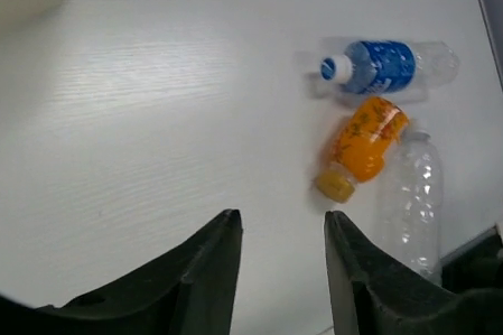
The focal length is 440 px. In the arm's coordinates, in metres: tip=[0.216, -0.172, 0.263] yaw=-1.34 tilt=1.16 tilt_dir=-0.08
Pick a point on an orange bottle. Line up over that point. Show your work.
Orange bottle: at (355, 160)
Going straight down, the gripper lands at: (111, 234)
Offset right in the picture ~ 0.229 m
Offset up in the picture ~ 0.079 m
Picture right, in the arm's axes = (cos(yaw), sin(yaw)) = (cos(-1.34), sin(-1.34)) = (0.229, -0.973)
Picture up, in the arm's axes = (-sin(yaw), cos(yaw)) = (0.973, 0.229)
Move = offset right * picture right + offset up * picture up = 0.229 * (0.229, -0.973) + 0.079 * (0.973, 0.229) = (0.129, -0.205) m
Target = tip + move = (0.216, -0.172) + (0.129, -0.205) = (0.345, -0.377) m
Length of the move = sqrt(0.129**2 + (-0.205)**2) = 0.242 m
Lined up to begin with (within 0.02 m)? 0.242 >= 0.02, so no
